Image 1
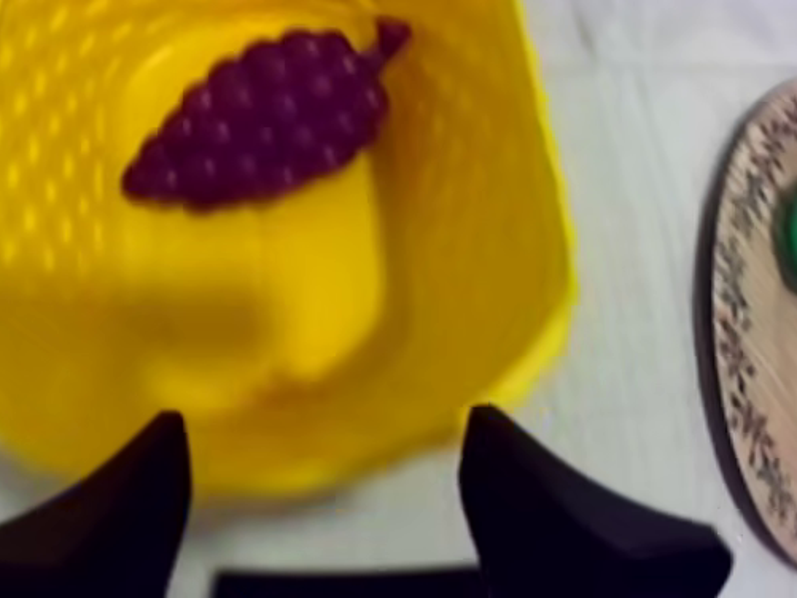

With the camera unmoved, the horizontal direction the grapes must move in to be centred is right.
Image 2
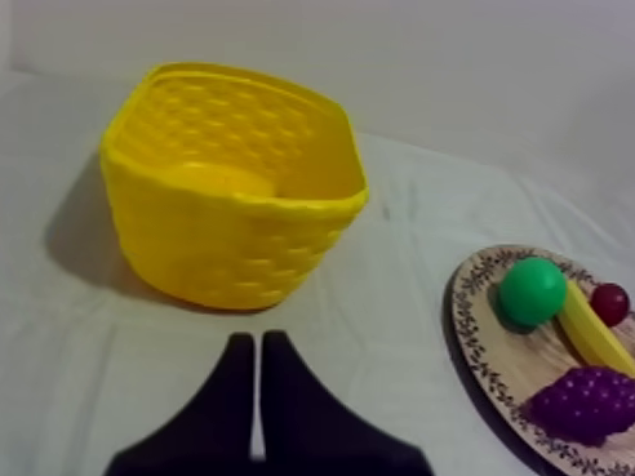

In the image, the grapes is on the right.
